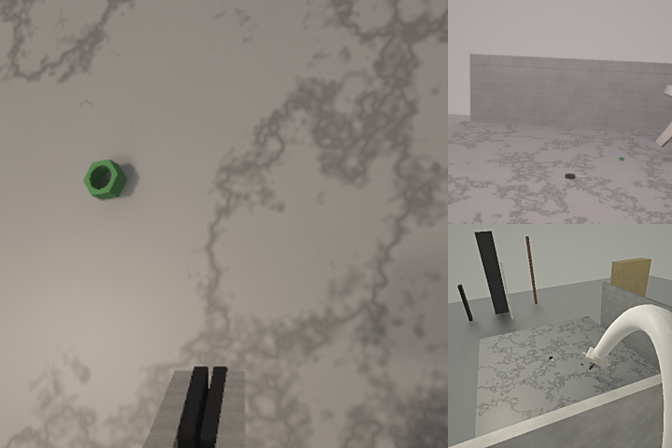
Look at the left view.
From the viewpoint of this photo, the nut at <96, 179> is 17.5 centimeters away.
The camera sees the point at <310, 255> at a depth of 14.6 centimeters.
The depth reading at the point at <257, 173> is 15.7 centimeters.
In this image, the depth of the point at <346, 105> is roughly 15.1 centimeters.
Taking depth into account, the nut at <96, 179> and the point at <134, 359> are 5.1 centimeters apart.
